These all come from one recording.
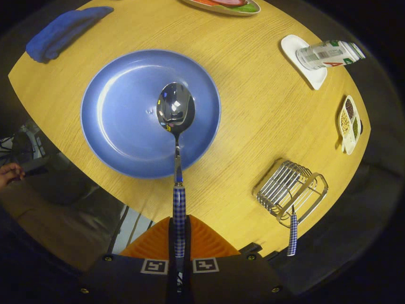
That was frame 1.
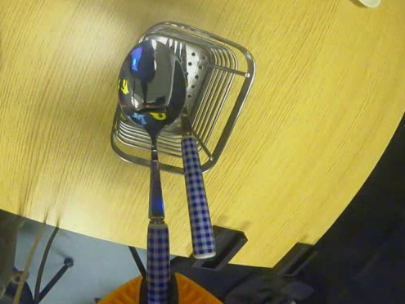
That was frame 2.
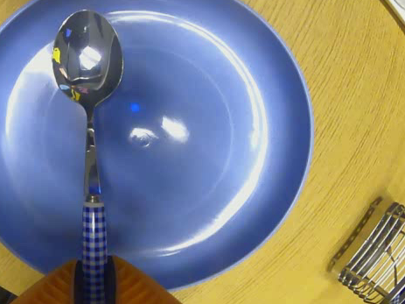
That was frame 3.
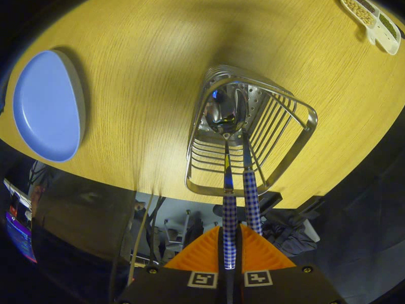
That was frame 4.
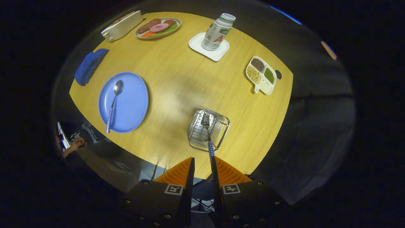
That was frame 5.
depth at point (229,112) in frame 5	347mm
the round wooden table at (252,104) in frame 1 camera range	241mm
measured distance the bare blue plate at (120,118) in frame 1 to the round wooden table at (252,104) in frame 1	212mm
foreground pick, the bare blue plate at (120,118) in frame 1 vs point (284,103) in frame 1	the bare blue plate at (120,118) in frame 1
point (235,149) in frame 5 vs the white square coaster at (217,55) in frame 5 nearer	the white square coaster at (217,55) in frame 5
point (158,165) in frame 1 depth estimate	220mm
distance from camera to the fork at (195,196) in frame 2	169mm
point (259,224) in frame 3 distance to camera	181mm
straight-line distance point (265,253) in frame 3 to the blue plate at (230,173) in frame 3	90mm
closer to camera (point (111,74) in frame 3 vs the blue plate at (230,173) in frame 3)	point (111,74) in frame 3
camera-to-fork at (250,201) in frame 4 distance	133mm
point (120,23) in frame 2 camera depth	219mm
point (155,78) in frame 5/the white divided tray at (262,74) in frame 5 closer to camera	point (155,78) in frame 5
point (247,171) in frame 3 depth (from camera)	184mm
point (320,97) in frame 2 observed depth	307mm
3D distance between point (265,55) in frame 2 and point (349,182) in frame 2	270mm
